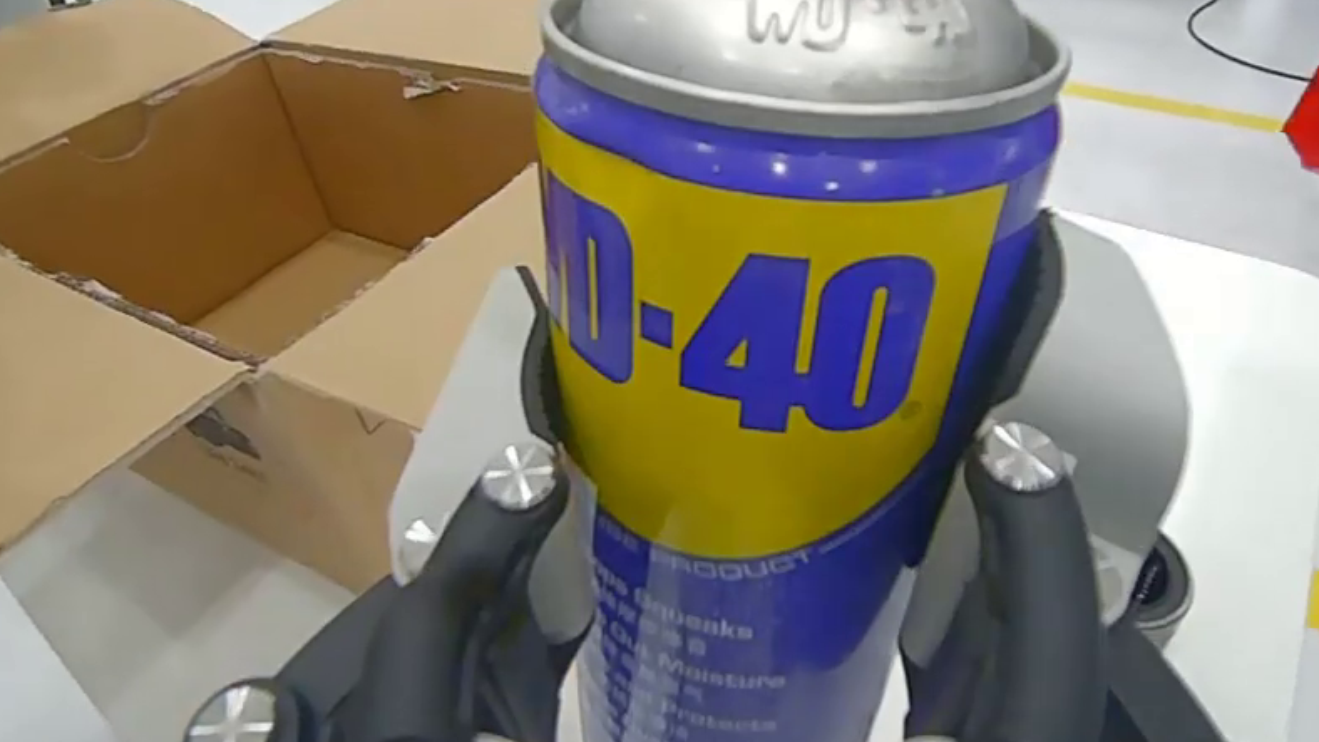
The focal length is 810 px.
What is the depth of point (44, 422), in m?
0.25
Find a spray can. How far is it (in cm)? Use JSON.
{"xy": [799, 124], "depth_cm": 7.5}
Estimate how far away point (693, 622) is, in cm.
10.6
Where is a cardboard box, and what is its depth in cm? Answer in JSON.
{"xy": [173, 248], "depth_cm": 52.8}
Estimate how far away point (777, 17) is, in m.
0.08
